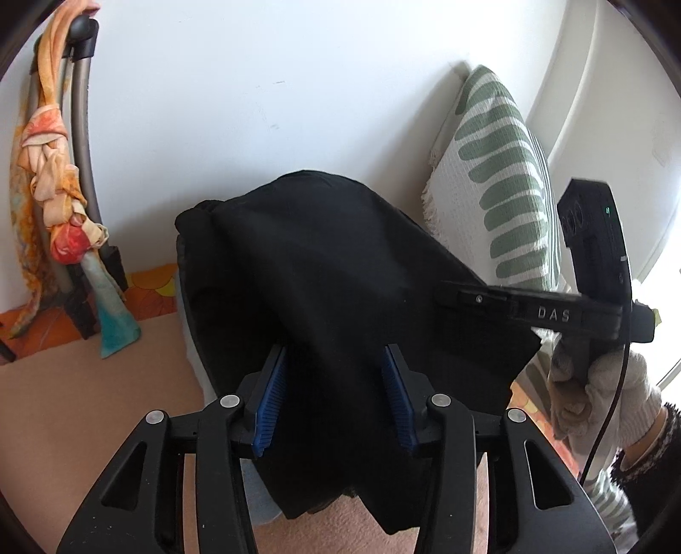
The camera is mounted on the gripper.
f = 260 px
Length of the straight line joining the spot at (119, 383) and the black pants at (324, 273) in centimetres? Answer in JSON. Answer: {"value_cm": 21.1}
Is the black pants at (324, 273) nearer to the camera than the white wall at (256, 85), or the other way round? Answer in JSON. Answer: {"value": "black pants"}
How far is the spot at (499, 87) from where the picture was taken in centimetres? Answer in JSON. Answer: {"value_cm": 30.4}
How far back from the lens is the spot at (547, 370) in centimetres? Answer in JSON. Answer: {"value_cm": 33.0}
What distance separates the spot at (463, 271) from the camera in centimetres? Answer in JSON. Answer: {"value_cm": 19.5}
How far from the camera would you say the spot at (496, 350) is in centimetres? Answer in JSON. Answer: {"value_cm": 15.1}
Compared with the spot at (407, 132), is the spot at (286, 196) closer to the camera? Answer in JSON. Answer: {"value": true}
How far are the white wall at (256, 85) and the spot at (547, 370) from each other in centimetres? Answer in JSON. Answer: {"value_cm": 58.0}
